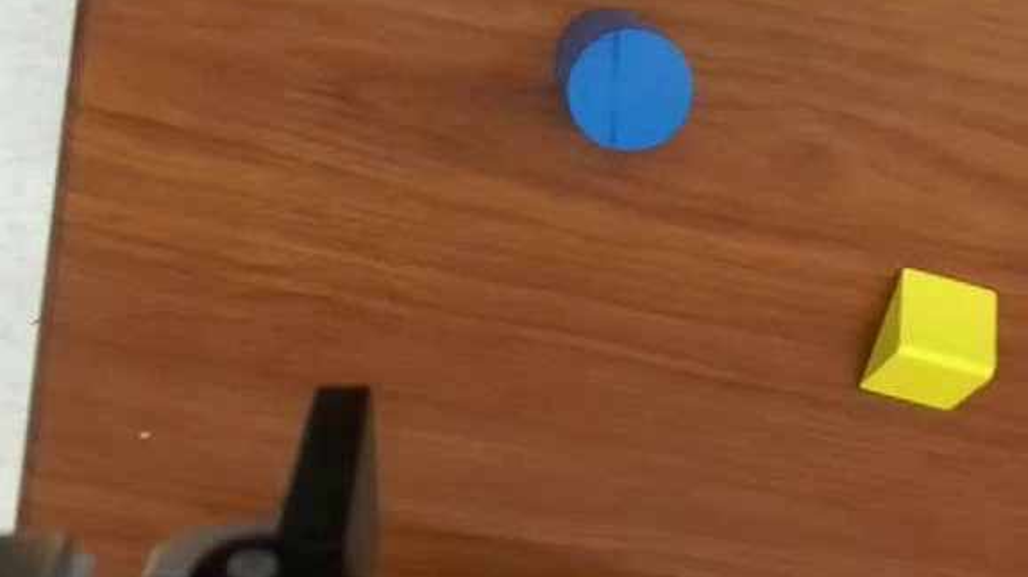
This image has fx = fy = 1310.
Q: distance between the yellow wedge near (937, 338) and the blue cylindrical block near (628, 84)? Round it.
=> Around 14 centimetres
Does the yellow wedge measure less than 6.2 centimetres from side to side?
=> Yes
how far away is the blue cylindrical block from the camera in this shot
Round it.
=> Around 32 centimetres
